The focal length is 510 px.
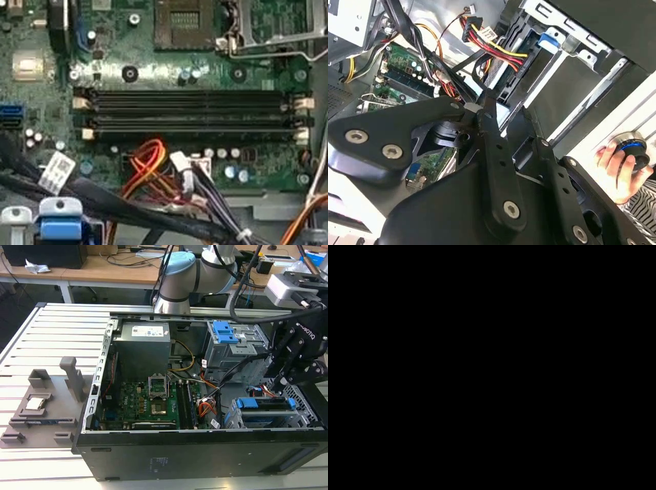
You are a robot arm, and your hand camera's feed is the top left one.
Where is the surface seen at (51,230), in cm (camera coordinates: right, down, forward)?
(-4.4, 4.2, 19.2)

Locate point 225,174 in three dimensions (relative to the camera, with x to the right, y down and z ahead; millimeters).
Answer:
(40, 36, 349)

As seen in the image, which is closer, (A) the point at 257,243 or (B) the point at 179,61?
(A) the point at 257,243

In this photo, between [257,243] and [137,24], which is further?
[137,24]

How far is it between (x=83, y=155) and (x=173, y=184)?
7.4cm

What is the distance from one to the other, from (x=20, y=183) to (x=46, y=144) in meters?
0.068

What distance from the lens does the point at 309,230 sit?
1.096 ft

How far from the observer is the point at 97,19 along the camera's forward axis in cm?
36.2

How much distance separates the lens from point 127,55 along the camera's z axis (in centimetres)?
36.1

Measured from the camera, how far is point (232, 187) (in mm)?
358

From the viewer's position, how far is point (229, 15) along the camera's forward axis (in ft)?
1.237

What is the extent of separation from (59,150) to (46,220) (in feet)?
0.477

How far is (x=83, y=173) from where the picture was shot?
34.1cm

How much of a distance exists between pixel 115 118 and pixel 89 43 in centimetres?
5.5

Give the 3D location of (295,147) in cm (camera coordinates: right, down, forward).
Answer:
(8.9, 1.9, 36.9)

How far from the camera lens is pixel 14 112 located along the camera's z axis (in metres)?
0.334

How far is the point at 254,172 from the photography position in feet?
1.184

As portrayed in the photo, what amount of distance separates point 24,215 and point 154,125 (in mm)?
163

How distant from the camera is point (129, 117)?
0.345 meters
